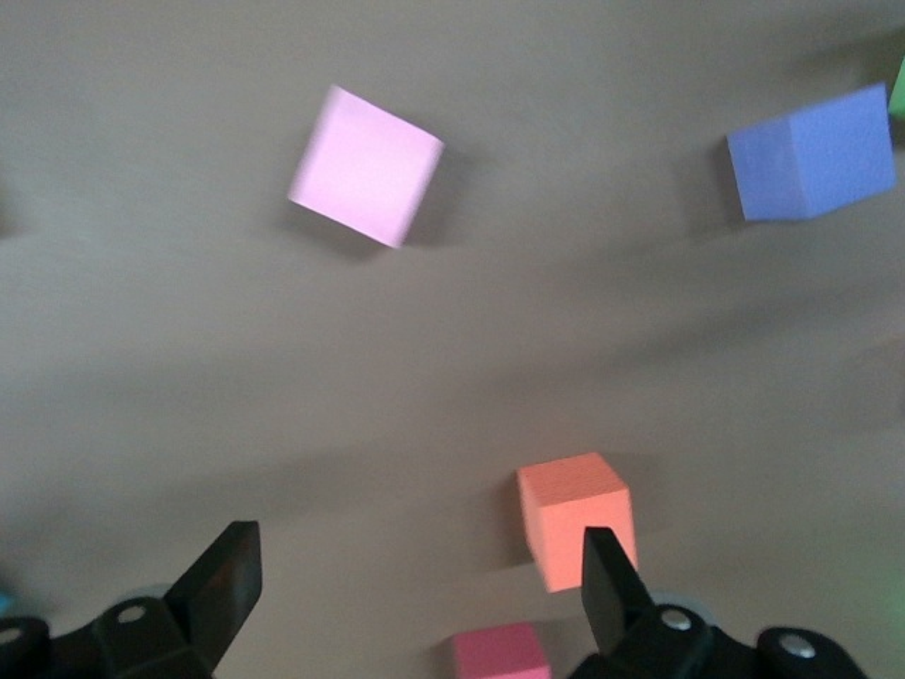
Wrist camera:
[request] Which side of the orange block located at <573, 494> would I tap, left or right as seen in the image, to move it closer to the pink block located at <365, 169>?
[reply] right
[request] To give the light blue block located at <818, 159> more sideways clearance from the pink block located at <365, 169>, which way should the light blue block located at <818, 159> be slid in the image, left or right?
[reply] right
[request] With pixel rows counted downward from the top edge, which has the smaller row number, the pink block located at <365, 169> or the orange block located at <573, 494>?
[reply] the pink block
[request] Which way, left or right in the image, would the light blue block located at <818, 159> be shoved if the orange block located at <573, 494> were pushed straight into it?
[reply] right
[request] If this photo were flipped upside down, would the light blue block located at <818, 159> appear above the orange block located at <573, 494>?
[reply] no
